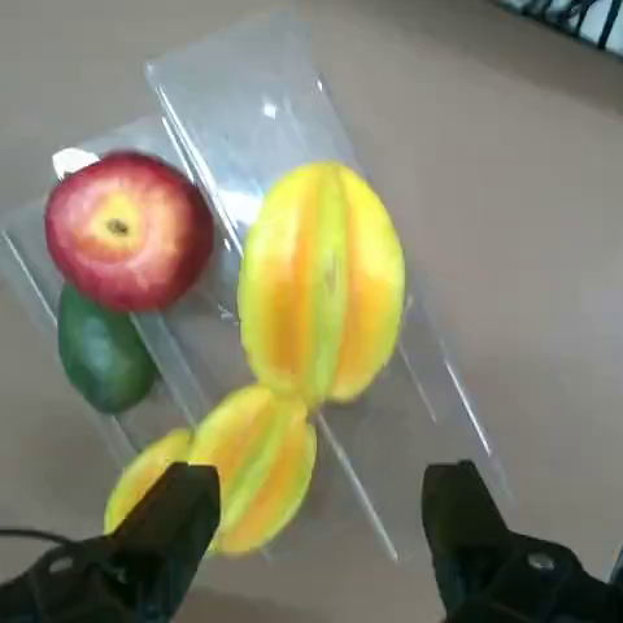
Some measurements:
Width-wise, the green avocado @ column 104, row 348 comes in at 50 mm.
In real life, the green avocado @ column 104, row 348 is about 90 mm long.
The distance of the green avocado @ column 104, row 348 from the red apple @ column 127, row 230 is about 111 mm.
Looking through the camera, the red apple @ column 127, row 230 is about 234 mm away.
